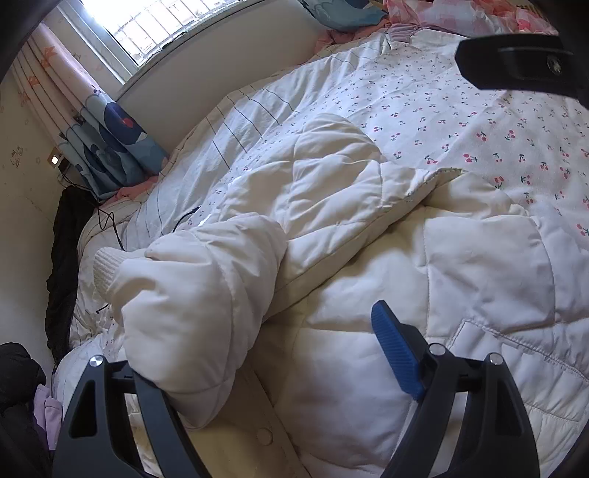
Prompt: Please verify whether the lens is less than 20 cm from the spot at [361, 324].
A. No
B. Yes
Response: B. Yes

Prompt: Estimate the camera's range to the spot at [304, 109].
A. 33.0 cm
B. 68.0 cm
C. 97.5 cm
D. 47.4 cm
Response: D. 47.4 cm

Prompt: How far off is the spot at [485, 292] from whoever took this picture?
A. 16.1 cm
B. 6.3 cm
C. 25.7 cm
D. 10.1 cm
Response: D. 10.1 cm

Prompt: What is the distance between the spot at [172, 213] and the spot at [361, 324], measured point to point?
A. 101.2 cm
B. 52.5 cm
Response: B. 52.5 cm

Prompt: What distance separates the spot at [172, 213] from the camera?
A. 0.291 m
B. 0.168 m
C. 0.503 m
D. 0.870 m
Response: C. 0.503 m

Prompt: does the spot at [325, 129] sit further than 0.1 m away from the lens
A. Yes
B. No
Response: A. Yes

